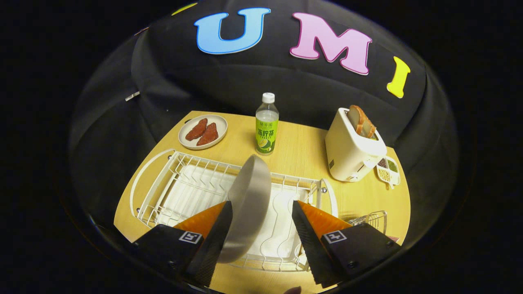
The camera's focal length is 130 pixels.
grip width for the small bottle: 5 centimetres
distance camera to the white toaster: 26 centimetres
the plate at pixel (213, 119) ↔ the small bottle at pixel (267, 114) distance: 31 centimetres
depth to the small bottle: 31 centimetres
